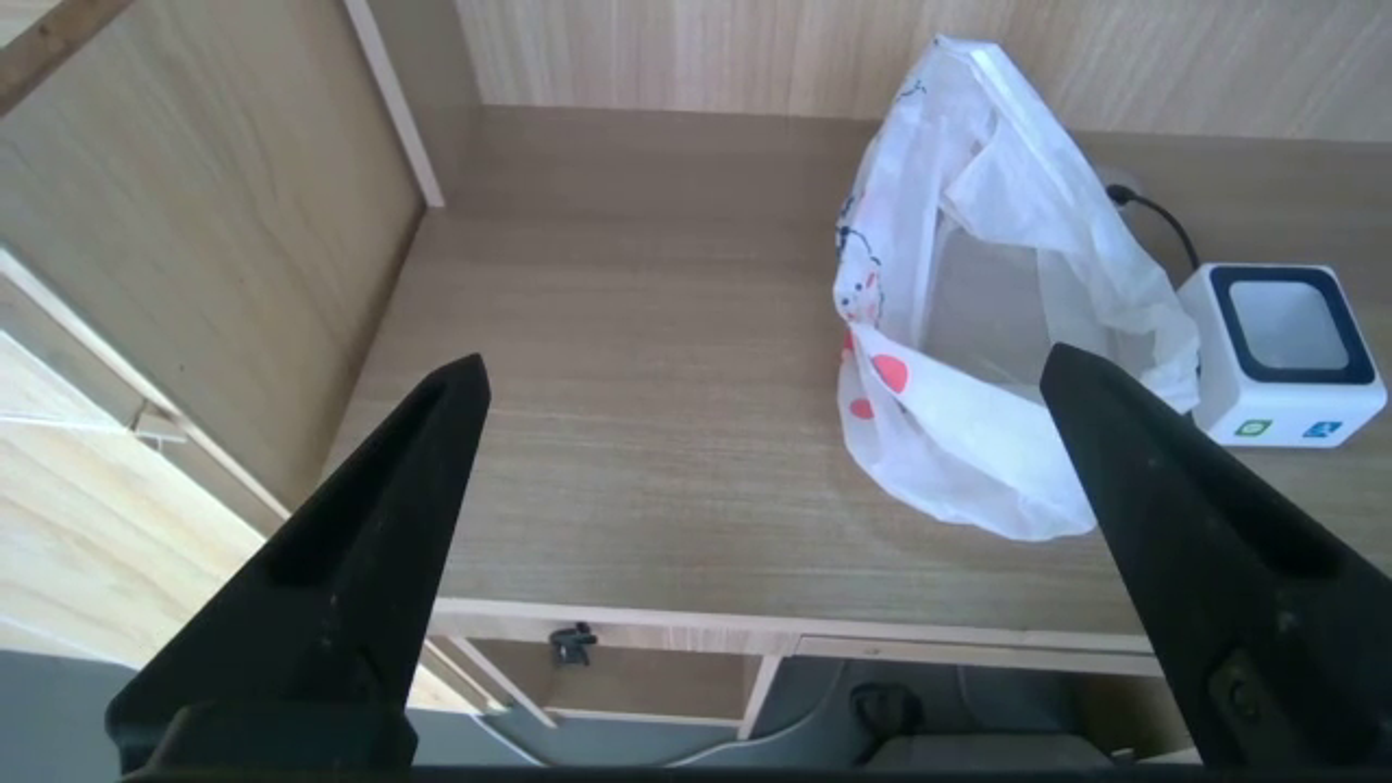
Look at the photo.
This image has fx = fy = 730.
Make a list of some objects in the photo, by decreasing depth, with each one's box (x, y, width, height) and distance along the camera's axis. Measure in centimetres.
white plastic bag: [833, 37, 365, 505]; 56.7 cm
small black clip: [548, 622, 50, 44]; 46.6 cm

